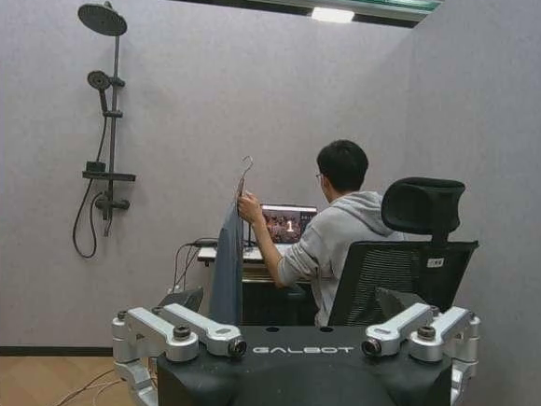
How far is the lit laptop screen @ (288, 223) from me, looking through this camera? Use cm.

211.2 centimeters

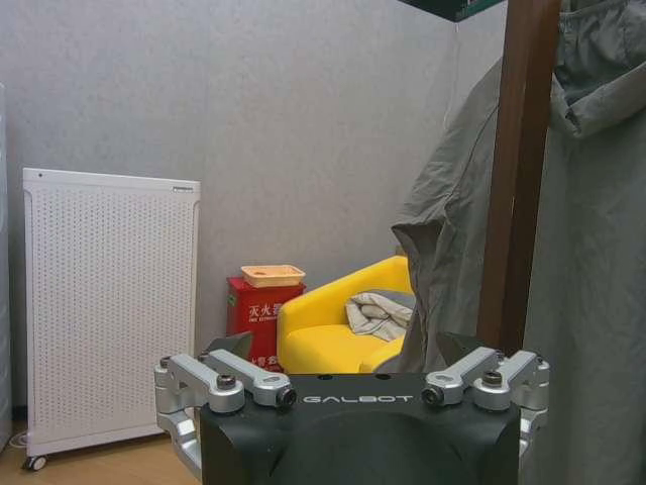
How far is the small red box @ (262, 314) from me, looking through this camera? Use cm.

187.8 centimeters

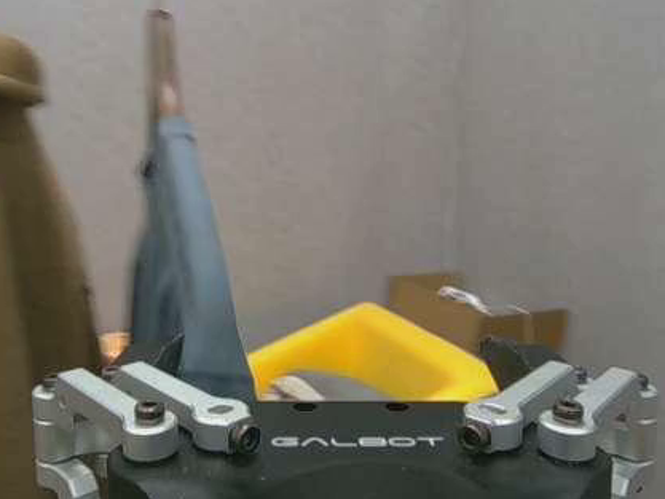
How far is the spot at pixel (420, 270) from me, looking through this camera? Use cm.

236.8 centimeters

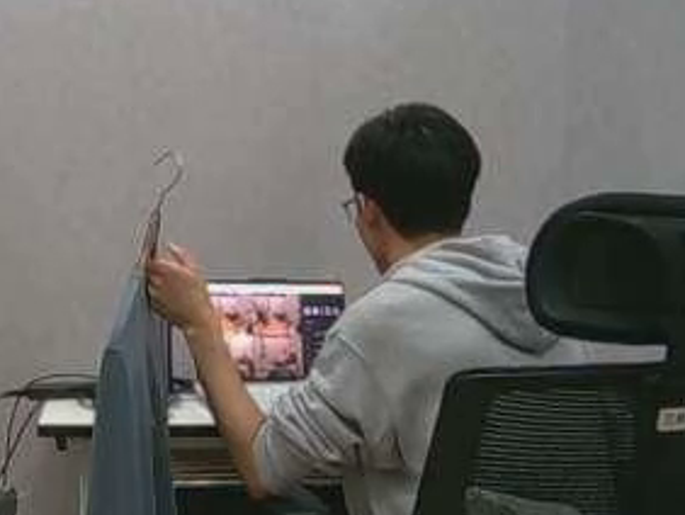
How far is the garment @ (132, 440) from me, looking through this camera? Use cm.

115.0 centimeters

